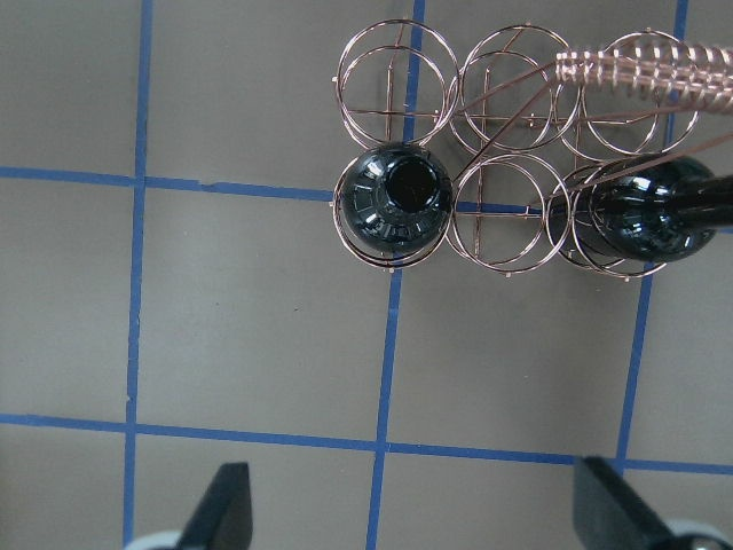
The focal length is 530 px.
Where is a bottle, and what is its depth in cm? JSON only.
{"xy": [397, 189], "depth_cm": 24.0}
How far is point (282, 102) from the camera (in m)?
0.483
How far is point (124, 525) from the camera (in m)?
0.528
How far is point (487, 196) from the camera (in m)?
0.494
